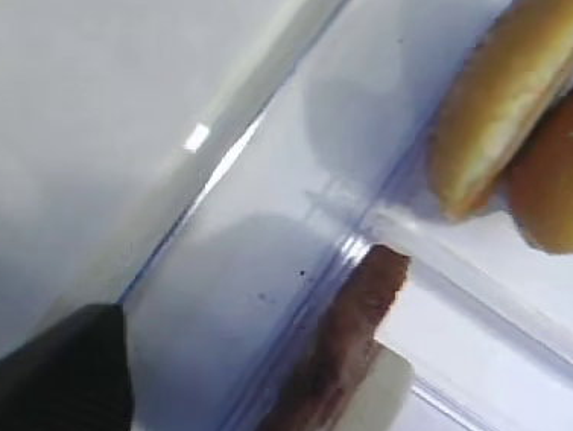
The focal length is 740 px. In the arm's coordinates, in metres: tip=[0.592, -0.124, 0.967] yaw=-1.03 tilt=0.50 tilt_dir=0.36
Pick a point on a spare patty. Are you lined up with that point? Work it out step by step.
Spare patty: pixel (322, 386)
Where the gripper would land: (338, 320)
Offset right in the picture ≈ -0.004 m
Offset up in the picture ≈ -0.016 m
Picture right, in the arm's axes = (cos(yaw), sin(yaw)) = (cos(-1.03), sin(-1.03)) = (0.515, -0.857)
Picture up, in the arm's axes = (-sin(yaw), cos(yaw)) = (0.857, 0.515)
Move = offset right × picture right + offset up × picture up = -0.004 × (0.515, -0.857) + (-0.016) × (0.857, 0.515) = (-0.016, -0.005) m
Target = tip + move = (0.592, -0.124) + (-0.016, -0.005) = (0.576, -0.129) m
Distance to move = √((-0.016)² + (-0.005)²) = 0.017 m
Lined up (within 0.02 m)? 0.017 < 0.02, so yes
